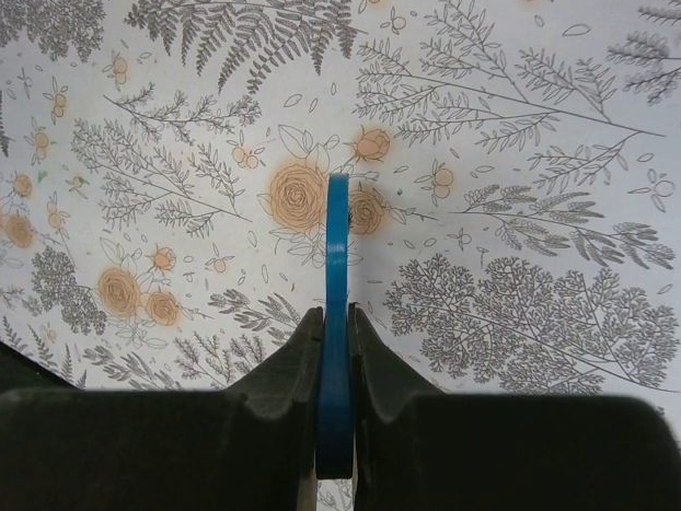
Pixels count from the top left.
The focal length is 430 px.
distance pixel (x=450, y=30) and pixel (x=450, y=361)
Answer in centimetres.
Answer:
18.6 centimetres.
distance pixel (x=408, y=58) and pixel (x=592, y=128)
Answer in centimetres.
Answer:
10.0 centimetres.
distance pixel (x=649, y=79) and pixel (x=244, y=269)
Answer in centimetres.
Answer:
24.7 centimetres.
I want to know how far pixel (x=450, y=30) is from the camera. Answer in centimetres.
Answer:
22.3 centimetres.
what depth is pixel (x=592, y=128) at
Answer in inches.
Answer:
8.4 inches.
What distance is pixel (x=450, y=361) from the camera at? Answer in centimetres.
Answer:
26.1 centimetres.
